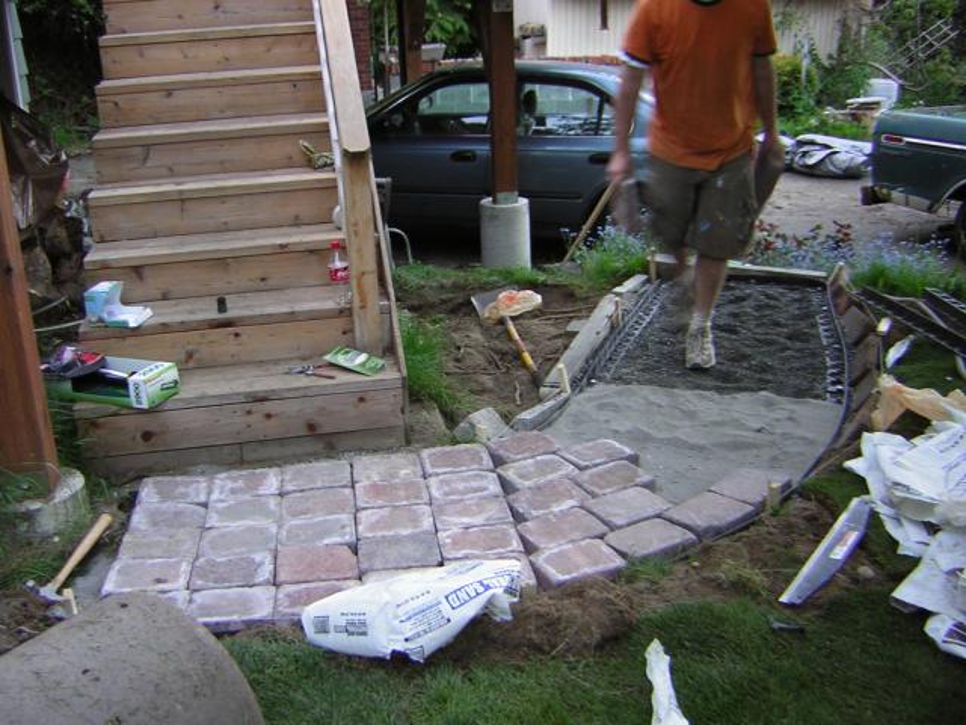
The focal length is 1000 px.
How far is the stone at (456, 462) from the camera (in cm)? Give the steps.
Edge pixels: (421, 463), (490, 456)
Actual size: about 23.5 cm
Apparent size = sqrt((490 - 421)^2 + (463 - 456)^2) = 69 px
Depth = focal length * actual size / apparent size = 1000 * 23.5 / 69 = 340.6 cm
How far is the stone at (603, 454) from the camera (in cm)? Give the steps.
Edge pixels: (562, 457), (633, 450)
Actual size: about 24.8 cm
Apparent size = sqrt((633 - 562)^2 + (457 - 450)^2) = 71 px
Depth = focal length * actual size / apparent size = 1000 * 24.8 / 71 = 349.3 cm
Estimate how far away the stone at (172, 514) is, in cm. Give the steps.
Edge pixels: (131, 516), (205, 516)
Actual size: about 23.1 cm
Apparent size = 205 - 131 = 74 px
Depth = focal length * actual size / apparent size = 1000 * 23.1 / 74 = 312.2 cm
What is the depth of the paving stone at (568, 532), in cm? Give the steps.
Edge pixels: (521, 541), (602, 522)
Actual size: about 24.4 cm
Apparent size = sqrt((602 - 521)^2 + (541 - 522)^2) = 83 px
Depth = focal length * actual size / apparent size = 1000 * 24.4 / 83 = 294.0 cm
